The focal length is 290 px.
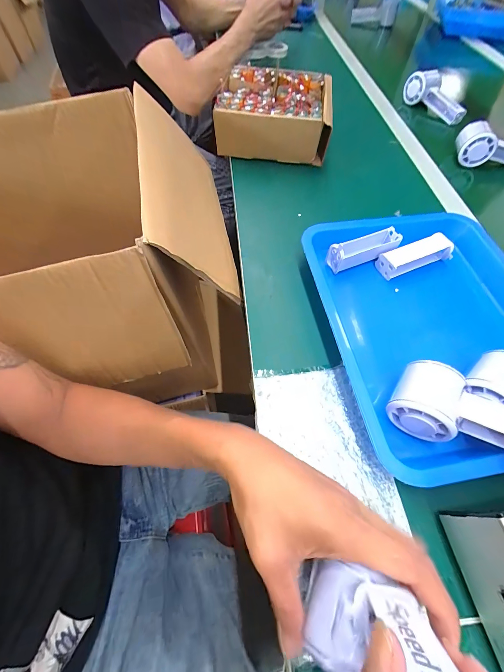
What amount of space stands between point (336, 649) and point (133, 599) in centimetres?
29.2

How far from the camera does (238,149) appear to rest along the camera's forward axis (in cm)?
54.7

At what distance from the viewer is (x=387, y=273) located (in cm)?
39.5

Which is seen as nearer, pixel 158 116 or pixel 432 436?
pixel 432 436

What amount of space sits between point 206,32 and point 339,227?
1.055m

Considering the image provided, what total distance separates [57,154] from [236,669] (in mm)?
807

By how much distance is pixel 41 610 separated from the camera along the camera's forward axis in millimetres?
285

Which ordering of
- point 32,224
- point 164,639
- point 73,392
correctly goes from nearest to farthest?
point 73,392, point 164,639, point 32,224

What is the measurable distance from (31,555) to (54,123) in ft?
1.926

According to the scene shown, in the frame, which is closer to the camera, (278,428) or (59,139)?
(278,428)

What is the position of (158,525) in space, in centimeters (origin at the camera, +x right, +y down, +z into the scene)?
(-13.5, 27.5, 41.6)

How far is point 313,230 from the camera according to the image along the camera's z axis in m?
0.399

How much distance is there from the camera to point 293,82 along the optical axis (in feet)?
1.750

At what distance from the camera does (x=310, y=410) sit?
0.301m

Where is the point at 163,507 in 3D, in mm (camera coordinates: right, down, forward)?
(-135, 259, 435)

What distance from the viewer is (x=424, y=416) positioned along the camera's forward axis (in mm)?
251

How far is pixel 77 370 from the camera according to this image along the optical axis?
350mm

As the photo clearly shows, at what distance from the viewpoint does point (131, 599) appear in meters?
0.347

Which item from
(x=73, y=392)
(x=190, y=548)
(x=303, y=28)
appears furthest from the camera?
(x=303, y=28)

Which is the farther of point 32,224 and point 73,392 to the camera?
point 32,224

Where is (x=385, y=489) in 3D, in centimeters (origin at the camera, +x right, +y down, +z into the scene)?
(12.3, 14.2, 26.5)

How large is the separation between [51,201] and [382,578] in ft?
2.305

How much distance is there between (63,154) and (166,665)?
0.738m
